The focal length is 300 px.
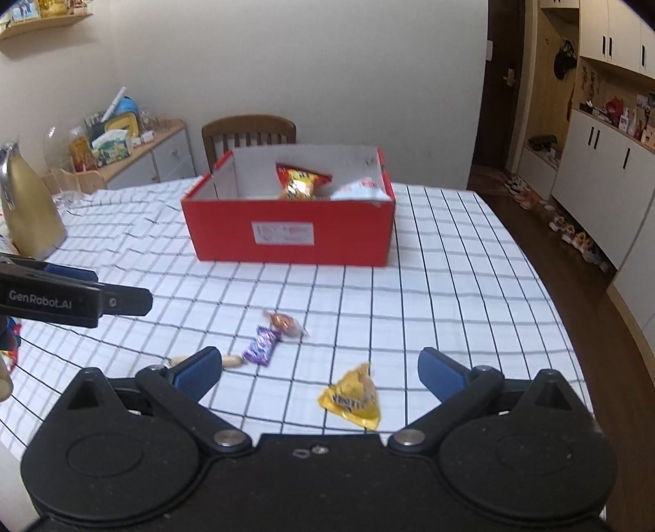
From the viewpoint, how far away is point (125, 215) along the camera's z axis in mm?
566

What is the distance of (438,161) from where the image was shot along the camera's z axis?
3.941 feet

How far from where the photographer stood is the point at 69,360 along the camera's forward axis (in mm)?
293

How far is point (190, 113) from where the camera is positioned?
1100 millimetres

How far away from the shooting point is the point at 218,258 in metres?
0.432

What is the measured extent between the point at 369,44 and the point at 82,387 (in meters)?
1.261

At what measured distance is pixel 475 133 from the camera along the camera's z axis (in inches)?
42.77

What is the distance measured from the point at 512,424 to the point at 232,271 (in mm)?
403

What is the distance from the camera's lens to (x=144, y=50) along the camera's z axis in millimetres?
872

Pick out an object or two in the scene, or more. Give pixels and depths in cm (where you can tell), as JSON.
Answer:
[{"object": "purple candy", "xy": [262, 346], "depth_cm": 31.5}, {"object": "yellow triangular packet", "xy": [353, 399], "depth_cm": 24.5}, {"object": "orange wrapped candy", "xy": [285, 323], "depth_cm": 32.8}, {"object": "gold jug", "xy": [27, 209]}, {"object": "red box", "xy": [287, 233], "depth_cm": 38.7}]

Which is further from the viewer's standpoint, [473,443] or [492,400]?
[492,400]

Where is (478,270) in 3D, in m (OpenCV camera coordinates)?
(0.232, -0.013, 0.409)

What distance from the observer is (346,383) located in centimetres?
25.1

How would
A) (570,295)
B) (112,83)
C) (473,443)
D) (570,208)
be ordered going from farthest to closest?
(570,208)
(570,295)
(112,83)
(473,443)

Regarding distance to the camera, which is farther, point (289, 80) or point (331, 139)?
point (331, 139)

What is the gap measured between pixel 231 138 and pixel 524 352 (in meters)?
1.287

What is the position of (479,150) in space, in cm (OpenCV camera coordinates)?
(156.8, -127.8, 253.3)

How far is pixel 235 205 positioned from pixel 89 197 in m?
0.654
